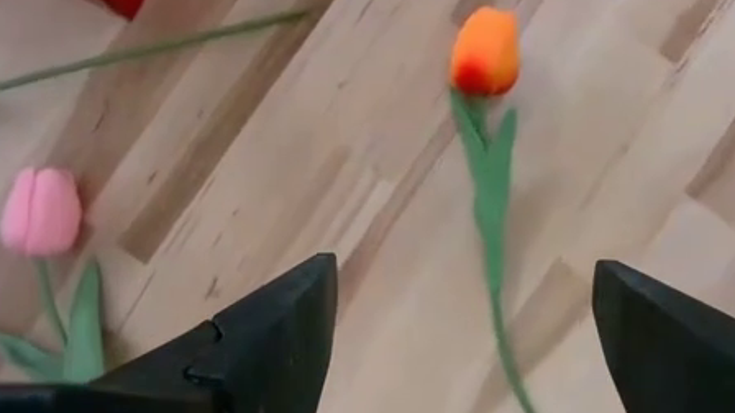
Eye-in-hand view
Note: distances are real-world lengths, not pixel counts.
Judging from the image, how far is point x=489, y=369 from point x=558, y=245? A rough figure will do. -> 8 cm
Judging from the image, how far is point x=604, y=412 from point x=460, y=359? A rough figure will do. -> 9 cm
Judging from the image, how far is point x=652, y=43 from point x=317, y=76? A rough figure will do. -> 19 cm
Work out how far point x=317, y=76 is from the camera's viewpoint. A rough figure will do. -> 30 cm
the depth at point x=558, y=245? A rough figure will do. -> 29 cm
